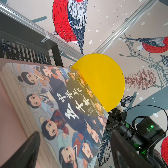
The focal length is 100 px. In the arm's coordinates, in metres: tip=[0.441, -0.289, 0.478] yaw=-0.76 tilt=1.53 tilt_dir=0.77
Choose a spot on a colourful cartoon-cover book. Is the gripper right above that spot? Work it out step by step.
Colourful cartoon-cover book: pixel (64, 108)
Going straight down, the gripper lands at: (54, 149)
Offset right in the picture ≈ 0.006 m
Offset up in the picture ≈ 0.059 m
Picture right, in the arm's axes = (cos(yaw), sin(yaw)) = (cos(-0.76), sin(-0.76)) = (0.725, -0.689)
Picture up, in the arm's axes = (-sin(yaw), cos(yaw)) = (0.689, 0.725)
Move = offset right * picture right + offset up * picture up = 0.006 * (0.725, -0.689) + 0.059 * (0.689, 0.725) = (0.045, 0.039) m
Goal = tip + move = (0.441, -0.289) + (0.045, 0.039) = (0.486, -0.250) m
Length of the move = sqrt(0.045^2 + 0.039^2) = 0.060 m
Lined up (within 0.02 m)? 0.060 >= 0.02, so no
